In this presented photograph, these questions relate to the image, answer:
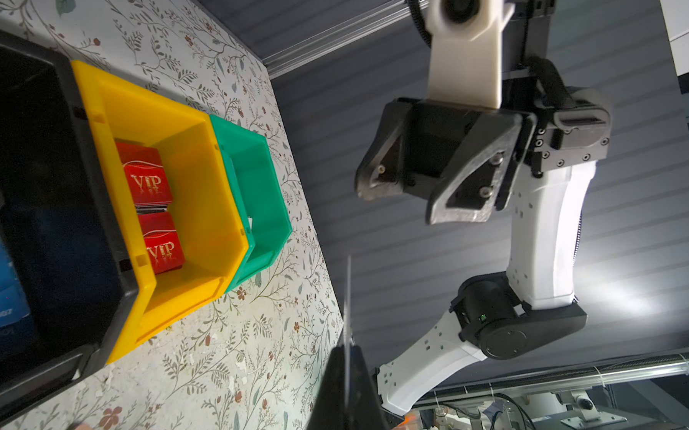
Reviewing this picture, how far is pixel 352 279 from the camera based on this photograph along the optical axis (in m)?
0.779

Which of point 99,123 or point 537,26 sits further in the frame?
point 537,26

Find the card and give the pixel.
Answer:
(348, 298)

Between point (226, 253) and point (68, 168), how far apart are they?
0.467 feet

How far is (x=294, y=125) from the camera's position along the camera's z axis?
2.498ft

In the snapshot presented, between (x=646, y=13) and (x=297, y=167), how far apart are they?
89.6 centimetres

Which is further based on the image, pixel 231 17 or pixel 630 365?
pixel 630 365

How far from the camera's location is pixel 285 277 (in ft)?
1.643

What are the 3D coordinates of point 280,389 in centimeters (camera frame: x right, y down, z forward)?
(-9.7, 24.9, 39.5)

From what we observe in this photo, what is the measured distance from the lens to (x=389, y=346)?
31.23 inches

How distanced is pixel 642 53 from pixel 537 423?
3.009 ft

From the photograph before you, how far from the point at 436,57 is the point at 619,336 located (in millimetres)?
922

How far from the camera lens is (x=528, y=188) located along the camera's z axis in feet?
0.904

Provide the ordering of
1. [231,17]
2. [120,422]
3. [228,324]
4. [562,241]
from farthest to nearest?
[231,17], [228,324], [562,241], [120,422]

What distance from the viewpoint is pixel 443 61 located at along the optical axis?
171mm

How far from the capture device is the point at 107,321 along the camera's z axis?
15.4 cm

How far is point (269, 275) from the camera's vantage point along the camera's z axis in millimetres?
448

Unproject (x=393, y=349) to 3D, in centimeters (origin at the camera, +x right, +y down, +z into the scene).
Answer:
(14.7, 38.2, 78.7)
